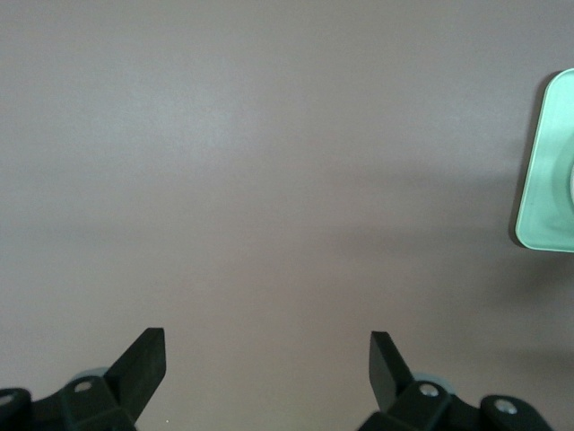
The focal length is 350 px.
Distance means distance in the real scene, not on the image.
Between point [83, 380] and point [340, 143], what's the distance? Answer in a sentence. Measured point to point, point [83, 380] and point [340, 143] are 47.4 centimetres apart.
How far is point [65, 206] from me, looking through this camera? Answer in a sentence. The distance between the camera and point [65, 206] comes out to 56.4 centimetres.
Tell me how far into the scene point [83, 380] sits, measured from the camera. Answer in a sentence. As far as I can tell, point [83, 380] is 10.6 centimetres from the camera.
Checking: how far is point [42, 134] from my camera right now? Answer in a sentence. Point [42, 134] appears at a camera distance of 54.1 centimetres.
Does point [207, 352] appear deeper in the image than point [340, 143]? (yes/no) yes
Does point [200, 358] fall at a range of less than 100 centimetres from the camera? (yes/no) yes
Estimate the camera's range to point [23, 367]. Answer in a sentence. From the viewpoint of this photo, point [23, 367] is 62.8 centimetres away.
